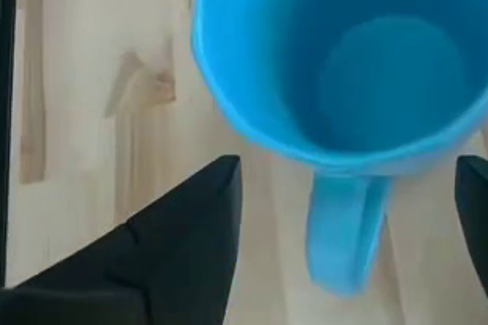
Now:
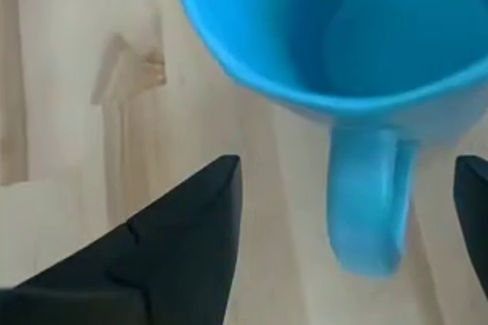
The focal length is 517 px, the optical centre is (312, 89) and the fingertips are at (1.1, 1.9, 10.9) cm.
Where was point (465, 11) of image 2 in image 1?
[443, 60]
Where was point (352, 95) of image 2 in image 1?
[336, 148]
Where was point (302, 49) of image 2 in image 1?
[297, 94]
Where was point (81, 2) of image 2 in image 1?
[100, 20]
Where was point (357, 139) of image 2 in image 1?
[335, 185]
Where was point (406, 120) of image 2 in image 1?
[380, 171]
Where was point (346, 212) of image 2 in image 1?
[322, 238]
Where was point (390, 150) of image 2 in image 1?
[362, 195]
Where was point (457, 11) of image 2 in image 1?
[436, 59]
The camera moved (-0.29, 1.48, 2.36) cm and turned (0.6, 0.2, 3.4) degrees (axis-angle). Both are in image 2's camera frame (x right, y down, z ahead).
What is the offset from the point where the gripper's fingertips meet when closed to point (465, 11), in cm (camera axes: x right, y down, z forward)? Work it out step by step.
Match in image 1: (443, 60)
Lens distortion: small
Corrected for the turn = (443, 60) rotated by (-0.6, -0.2, -3.4) degrees = (439, 58)
Disparity in y = 58 - 11 = 47 px
Pixels from centre = 58 - 89 = -31 px
Depth = (focal length * move down - pixels from centre * move ahead) / disparity = (517 * 1.48 - (-31) * 2.36) / 47 = (765.16 - (-73.16)) / 47 = 838.32 / 47 = 17.8 cm
Right of the camera = (x - centre x) * depth / focal length = (465 - 312) * 17.8 / 517 = 5.3 cm
Down from the camera = (y - centre y) * depth / focal length = (11 - 89) * 17.8 / 517 = -2.7 cm
From the fingertips = (right, down, depth) - fingertips = (5.3, -2.7, 17.8) - (1.1, 1.9, 10.9) = (4.2, -4.6, 6.9) cm
Between the fingers? no
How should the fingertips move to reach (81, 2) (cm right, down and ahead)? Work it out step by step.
Match in image 1: (100, 20)
Lens distortion: small
Corrected for the turn = (100, 20) rotated by (-0.6, -0.2, -3.4) degrees = (95, 38)
Disparity in y = 38 - 2 = 36 px
Pixels from centre = 38 - 89 = -51 px
Depth = (focal length * move down - pixels from centre * move ahead) / disparity = (517 * 1.48 - (-51) * 2.36) / 36 = (765.16 - (-120.36)) / 36 = 885.52 / 36 = 24.6 cm
Right of the camera = (x - centre x) * depth / focal length = (81 - 312) * 24.6 / 517 = -11.0 cm
Down from the camera = (y - centre y) * depth / focal length = (2 - 89) * 24.6 / 517 = -4.1 cm
From the fingertips = (right, down, depth) - fingertips = (-11.0, -4.1, 24.6) - (1.1, 1.9, 10.9) = (-12.1, -6.0, 13.7) cm
Between the fingers? no
